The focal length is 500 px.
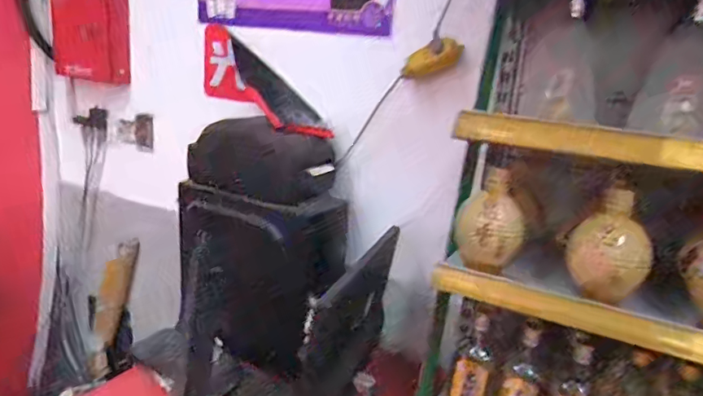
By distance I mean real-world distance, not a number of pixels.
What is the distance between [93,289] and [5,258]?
349 mm

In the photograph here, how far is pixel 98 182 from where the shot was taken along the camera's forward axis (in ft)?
5.794

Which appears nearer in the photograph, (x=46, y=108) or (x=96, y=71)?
(x=96, y=71)

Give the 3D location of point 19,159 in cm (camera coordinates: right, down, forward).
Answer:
(-119.7, -13.9, 181.5)

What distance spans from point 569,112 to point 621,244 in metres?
0.207

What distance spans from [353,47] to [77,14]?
35.03 inches

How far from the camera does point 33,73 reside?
171.8 cm

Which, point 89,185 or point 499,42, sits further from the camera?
point 89,185

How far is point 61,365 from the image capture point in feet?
6.318

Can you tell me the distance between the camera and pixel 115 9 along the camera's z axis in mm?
1458

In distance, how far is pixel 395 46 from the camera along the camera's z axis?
3.635 feet

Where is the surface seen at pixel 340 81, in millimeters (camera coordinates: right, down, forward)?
(-27, -286, 1234)

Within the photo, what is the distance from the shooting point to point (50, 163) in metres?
1.795

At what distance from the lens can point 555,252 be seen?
0.831m

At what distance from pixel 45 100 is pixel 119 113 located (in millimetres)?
326

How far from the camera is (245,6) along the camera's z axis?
4.255 feet

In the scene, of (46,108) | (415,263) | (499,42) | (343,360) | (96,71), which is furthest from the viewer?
(46,108)

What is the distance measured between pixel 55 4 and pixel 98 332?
1.158 meters

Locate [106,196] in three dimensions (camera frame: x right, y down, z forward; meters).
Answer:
(-0.866, -0.004, 1.784)

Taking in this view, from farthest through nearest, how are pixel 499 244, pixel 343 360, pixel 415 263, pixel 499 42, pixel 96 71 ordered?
1. pixel 96 71
2. pixel 415 263
3. pixel 343 360
4. pixel 499 42
5. pixel 499 244

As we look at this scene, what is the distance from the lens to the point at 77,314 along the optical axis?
74.92 inches

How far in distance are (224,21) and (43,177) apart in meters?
1.008

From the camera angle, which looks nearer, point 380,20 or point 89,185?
point 380,20
